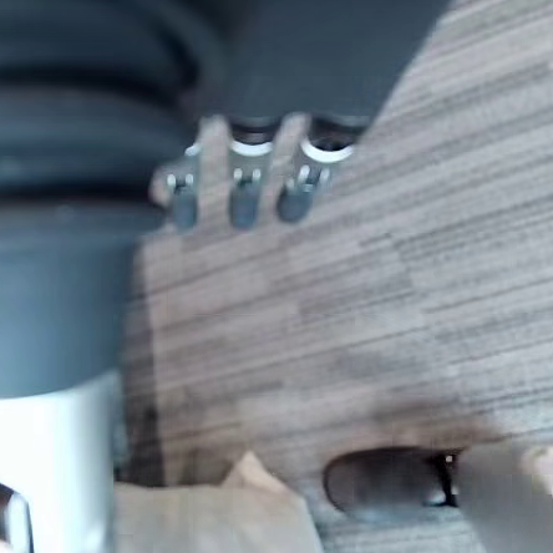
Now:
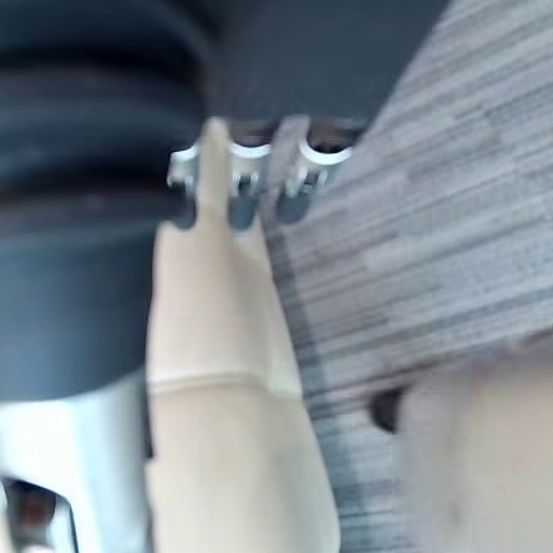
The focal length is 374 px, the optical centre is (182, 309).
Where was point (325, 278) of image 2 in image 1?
[193, 429]
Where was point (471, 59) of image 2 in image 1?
[385, 174]
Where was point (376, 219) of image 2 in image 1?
[259, 361]
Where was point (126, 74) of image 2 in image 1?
on the gripper
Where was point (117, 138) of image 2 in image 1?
on the gripper
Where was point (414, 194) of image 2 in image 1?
[305, 336]
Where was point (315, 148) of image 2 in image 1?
on the gripper
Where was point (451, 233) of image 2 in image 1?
[343, 398]
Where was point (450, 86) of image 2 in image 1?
[358, 204]
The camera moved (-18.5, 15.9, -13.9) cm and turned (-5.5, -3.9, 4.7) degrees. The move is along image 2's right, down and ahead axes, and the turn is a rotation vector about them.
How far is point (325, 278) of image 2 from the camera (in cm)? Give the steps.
Match in image 1: (193, 429)
Lens distortion: small
With the camera's turn undone = (193, 429) rotated by (5.5, 3.9, -4.7) degrees = (226, 389)
Shift in y = 389 - 278 = 111 px
Pixels from centre = 389 - 309 = 80 px
Depth = (focal length * move down - pixels from centre * move ahead) / shift = (374 * 15.9 - 80 * (-13.9)) / 111 = (5946.6 - (-1112)) / 111 = 7058.6 / 111 = 63.6 cm
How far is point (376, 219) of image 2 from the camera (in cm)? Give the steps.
Match in image 1: (259, 361)
Lens distortion: small
With the camera's turn undone = (259, 361) rotated by (5.5, 3.9, -4.7) degrees = (288, 318)
Shift in y = 318 - 219 = 99 px
Pixels from centre = 318 - 309 = 9 px
Depth = (focal length * move down - pixels from centre * move ahead) / shift = (374 * 15.9 - 9 * (-13.9)) / 99 = (5946.6 - (-125.1)) / 99 = 6071.7 / 99 = 61.3 cm
